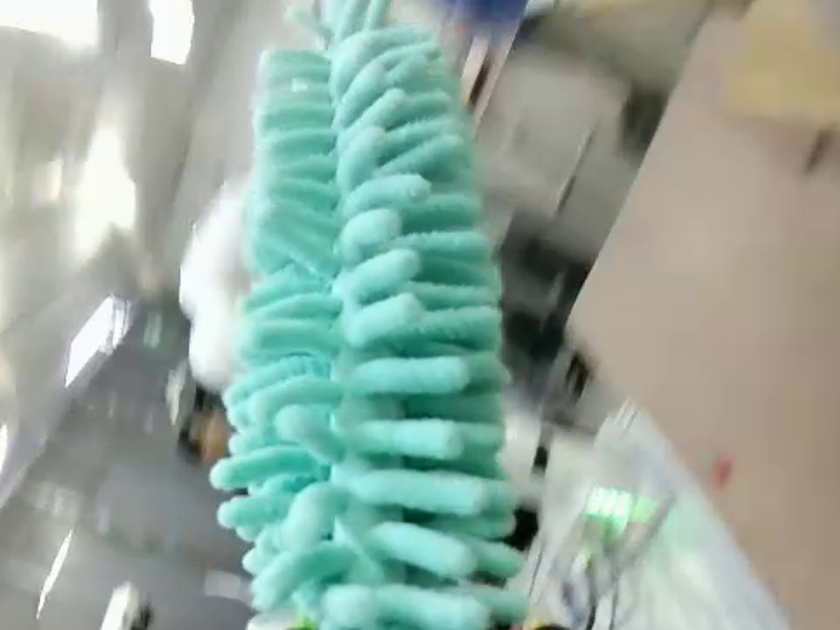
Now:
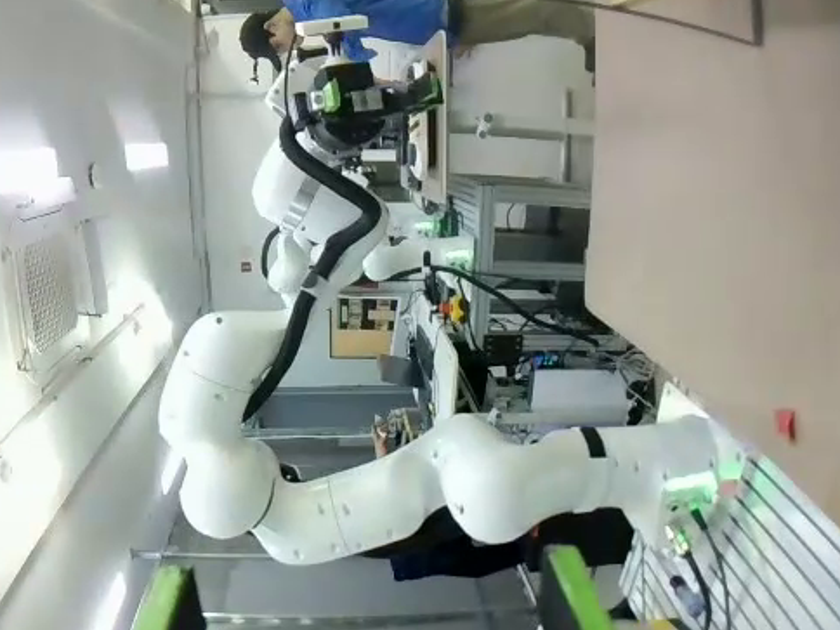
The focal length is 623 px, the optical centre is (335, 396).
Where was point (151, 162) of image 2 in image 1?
[172, 55]
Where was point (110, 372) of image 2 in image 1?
[63, 235]
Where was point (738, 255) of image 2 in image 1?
[725, 329]
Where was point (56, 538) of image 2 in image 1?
out of view
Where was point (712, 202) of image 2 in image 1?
[718, 282]
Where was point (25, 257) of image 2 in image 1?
[32, 100]
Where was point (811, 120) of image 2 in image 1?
[824, 252]
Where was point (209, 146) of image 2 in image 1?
[227, 60]
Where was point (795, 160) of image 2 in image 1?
[800, 276]
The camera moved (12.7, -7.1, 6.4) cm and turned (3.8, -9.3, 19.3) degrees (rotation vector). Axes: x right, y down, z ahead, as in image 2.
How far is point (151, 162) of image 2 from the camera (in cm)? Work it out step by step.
In image 1: (172, 55)
Lens distortion: too large to triangulate
Depth by eye: about 435.9 cm
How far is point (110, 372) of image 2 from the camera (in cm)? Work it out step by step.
In image 1: (63, 235)
Lens distortion: too large to triangulate
Depth by eye: about 362.0 cm
